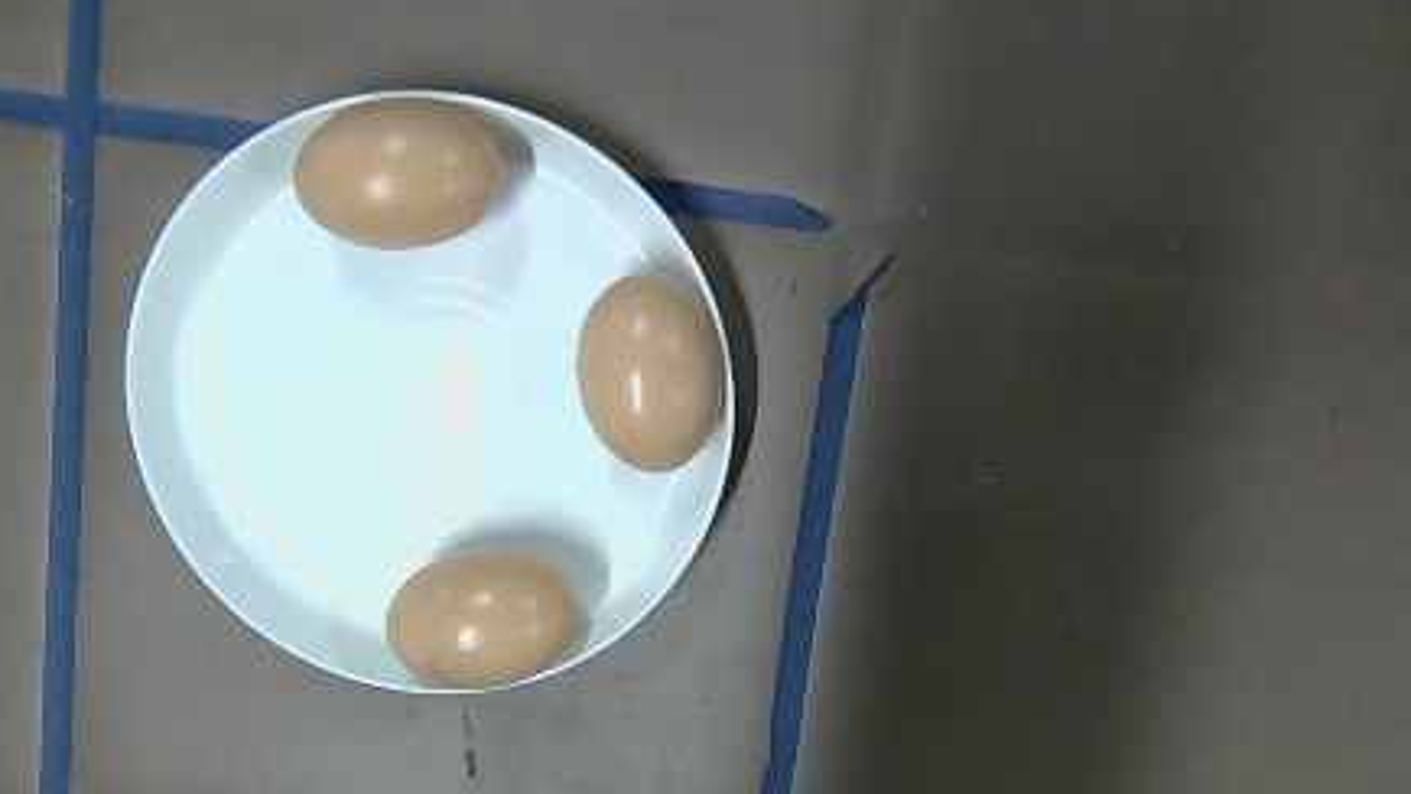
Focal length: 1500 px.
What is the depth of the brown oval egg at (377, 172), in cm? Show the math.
Actual size ≈ 5.8 cm
Edge pixels: (294, 172), (502, 172)
Apparent size = 502 - 294 = 208 px
Distance = focal length * actual size / apparent size = 1500 * 5.8 / 208 = 41.8 cm
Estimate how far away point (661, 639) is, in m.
0.484
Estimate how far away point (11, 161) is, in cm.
45.8
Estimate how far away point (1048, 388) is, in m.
0.463
